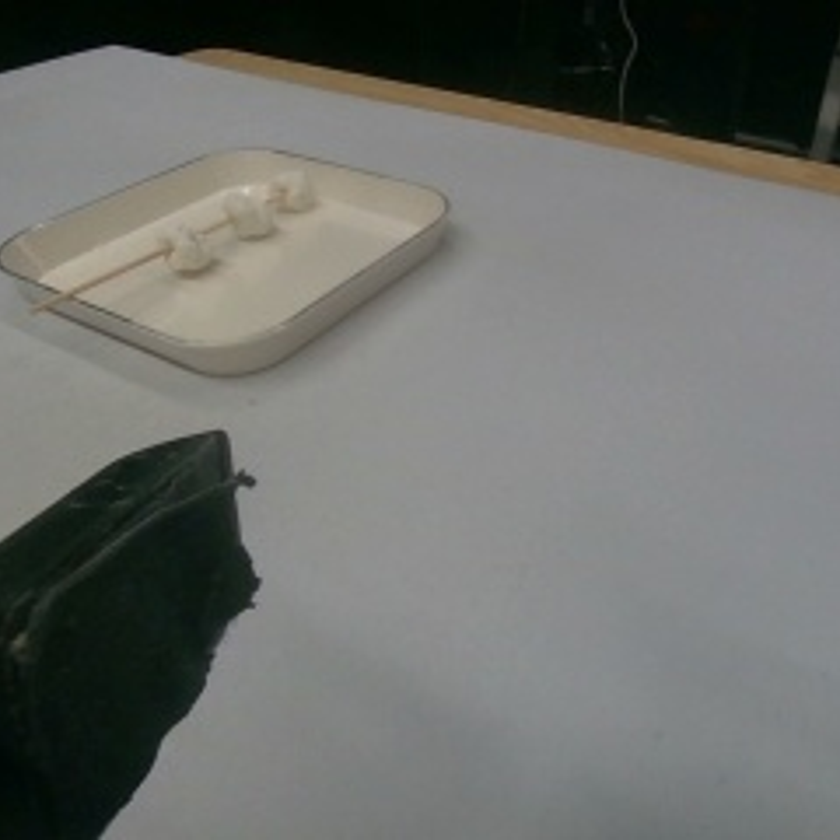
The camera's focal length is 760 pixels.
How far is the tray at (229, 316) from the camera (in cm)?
33.1
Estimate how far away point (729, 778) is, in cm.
16.4
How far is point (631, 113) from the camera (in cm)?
185.2
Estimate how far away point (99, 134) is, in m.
0.467
